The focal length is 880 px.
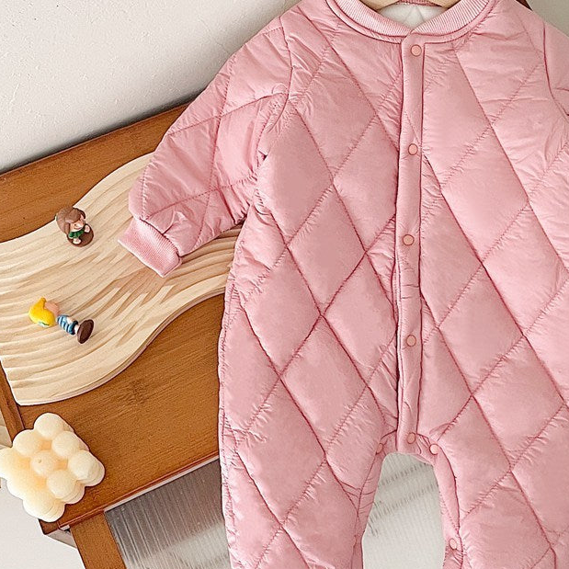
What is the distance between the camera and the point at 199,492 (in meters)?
1.01

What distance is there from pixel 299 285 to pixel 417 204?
6.2 inches

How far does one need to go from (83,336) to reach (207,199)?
0.21 m

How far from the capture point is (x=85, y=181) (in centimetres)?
110

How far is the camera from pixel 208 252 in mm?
1049

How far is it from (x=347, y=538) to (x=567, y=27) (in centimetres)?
84

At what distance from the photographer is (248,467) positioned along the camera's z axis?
941 mm

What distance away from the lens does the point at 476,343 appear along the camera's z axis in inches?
37.2

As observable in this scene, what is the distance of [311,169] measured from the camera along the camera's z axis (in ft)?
3.10

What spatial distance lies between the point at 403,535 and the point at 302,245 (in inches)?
14.2

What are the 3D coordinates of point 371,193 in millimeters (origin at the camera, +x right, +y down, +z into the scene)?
(95, -99, 949)

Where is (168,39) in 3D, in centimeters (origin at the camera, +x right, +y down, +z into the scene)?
(-13, -29, 103)

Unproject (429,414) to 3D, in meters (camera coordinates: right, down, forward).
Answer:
(0.16, 0.14, 0.95)

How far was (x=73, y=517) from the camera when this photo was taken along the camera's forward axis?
98 cm

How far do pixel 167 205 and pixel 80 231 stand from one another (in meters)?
0.12

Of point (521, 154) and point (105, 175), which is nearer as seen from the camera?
point (521, 154)

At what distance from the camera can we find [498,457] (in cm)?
94

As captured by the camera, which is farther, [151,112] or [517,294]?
[151,112]

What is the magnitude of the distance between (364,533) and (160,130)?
1.78 feet

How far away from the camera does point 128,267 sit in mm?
1055

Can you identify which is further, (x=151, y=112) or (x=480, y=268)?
(x=151, y=112)
